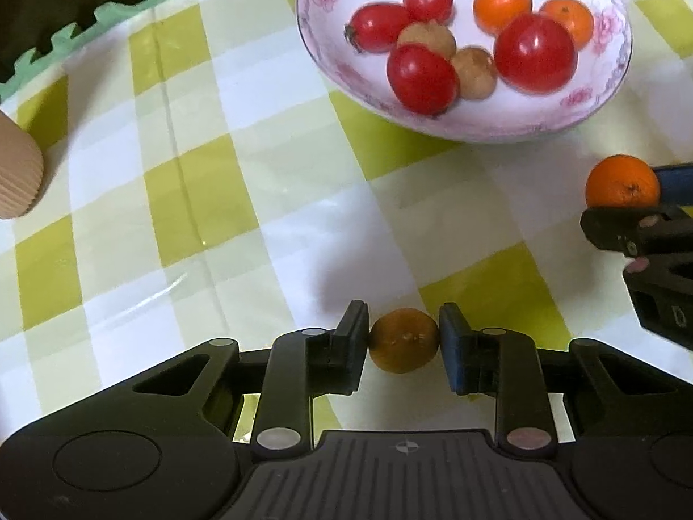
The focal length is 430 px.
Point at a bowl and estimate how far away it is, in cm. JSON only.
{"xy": [589, 86], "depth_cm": 19.8}
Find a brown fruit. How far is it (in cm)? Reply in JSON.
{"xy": [403, 342], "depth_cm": 14.2}
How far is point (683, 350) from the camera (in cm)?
18.1
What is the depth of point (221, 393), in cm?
7.8
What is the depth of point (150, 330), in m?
0.18
